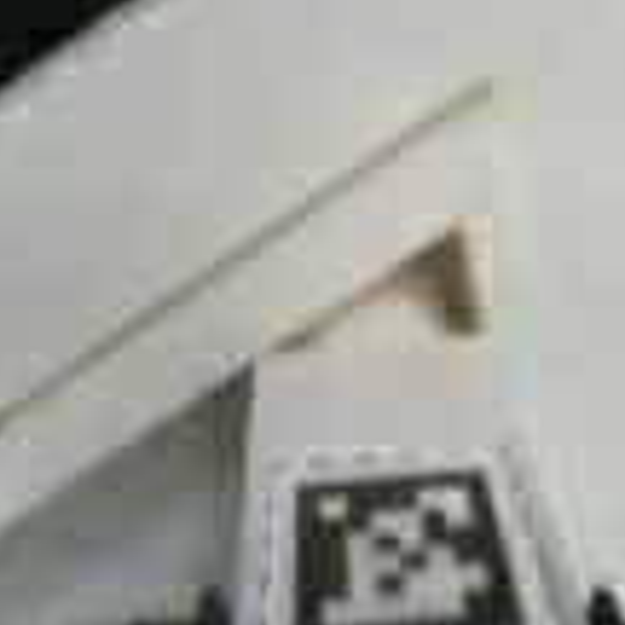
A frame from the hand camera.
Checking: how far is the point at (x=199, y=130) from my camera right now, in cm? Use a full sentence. The photo places the point at (x=199, y=130) at a depth of 11.3 centimeters.
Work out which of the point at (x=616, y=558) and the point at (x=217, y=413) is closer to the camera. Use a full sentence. Looking at the point at (x=616, y=558) and the point at (x=217, y=413), what sits nearer the lens is the point at (x=616, y=558).
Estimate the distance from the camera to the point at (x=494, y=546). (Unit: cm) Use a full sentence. The point at (x=494, y=546) lies at roughly 7.9 centimeters from the camera.
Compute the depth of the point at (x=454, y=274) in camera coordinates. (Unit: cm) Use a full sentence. The point at (x=454, y=274) sits 12.4 centimeters from the camera.
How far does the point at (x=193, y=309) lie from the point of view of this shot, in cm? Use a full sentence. By my estimate, the point at (x=193, y=309) is 11.7 centimeters from the camera.
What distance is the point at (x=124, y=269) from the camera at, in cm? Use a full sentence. The depth of the point at (x=124, y=269) is 11.6 centimeters.
